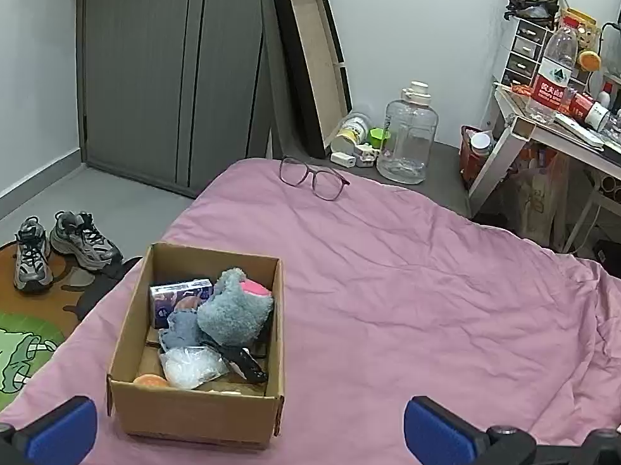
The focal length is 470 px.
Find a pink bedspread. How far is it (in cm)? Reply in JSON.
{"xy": [406, 298], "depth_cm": 65.1}
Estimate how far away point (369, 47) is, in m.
1.180
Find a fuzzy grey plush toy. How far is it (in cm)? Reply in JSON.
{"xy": [233, 315], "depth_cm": 48.6}
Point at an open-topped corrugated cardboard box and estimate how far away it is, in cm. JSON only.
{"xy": [223, 412], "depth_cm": 40.6}
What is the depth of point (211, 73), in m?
1.399
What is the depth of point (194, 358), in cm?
48.6
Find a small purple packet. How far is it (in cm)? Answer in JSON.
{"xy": [178, 295], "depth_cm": 53.4}
